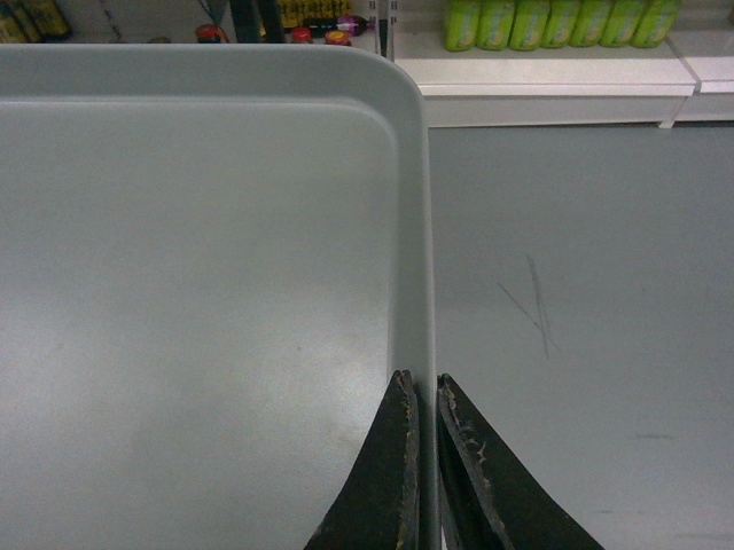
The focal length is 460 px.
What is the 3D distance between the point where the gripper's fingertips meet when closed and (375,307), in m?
0.025

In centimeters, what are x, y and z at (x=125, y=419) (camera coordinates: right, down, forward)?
(-5.7, 3.1, 10.4)

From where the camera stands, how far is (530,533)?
6.1cm

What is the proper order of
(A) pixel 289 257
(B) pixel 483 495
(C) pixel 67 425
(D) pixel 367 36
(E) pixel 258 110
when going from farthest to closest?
(D) pixel 367 36
(E) pixel 258 110
(A) pixel 289 257
(C) pixel 67 425
(B) pixel 483 495

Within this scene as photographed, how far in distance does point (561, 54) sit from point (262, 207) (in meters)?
1.610

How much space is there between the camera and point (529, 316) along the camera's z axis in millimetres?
1085

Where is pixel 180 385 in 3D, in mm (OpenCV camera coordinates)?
(-46, 24, 108)

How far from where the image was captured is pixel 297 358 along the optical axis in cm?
11.1

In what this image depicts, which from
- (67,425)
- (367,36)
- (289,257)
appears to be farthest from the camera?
(367,36)

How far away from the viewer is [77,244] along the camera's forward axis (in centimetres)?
12.9

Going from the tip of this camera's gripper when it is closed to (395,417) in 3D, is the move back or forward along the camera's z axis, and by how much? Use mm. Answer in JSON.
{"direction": "back", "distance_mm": 20}

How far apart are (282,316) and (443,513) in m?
0.060

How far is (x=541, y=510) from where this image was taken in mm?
62

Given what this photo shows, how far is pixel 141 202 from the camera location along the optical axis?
13.7 cm

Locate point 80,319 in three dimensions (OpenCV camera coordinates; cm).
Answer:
(-7.5, 0.9, 11.6)

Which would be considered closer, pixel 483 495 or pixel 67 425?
pixel 483 495

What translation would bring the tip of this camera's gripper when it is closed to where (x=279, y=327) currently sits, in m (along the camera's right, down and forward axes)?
(-0.033, -0.012, 0.015)

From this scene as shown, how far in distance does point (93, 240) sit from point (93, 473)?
0.065 metres

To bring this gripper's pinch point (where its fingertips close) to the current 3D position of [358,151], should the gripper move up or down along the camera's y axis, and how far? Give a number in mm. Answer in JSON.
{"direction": "up", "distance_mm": 65}

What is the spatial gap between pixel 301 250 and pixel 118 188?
6.2cm

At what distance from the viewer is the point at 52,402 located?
10.6cm

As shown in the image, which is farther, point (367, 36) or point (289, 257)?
point (367, 36)

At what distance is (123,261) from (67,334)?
2.3cm

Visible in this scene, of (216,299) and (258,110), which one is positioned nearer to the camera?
(216,299)

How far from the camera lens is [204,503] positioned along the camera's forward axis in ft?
0.314

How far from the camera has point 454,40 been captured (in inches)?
56.12

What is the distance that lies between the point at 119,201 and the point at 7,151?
4.6 centimetres
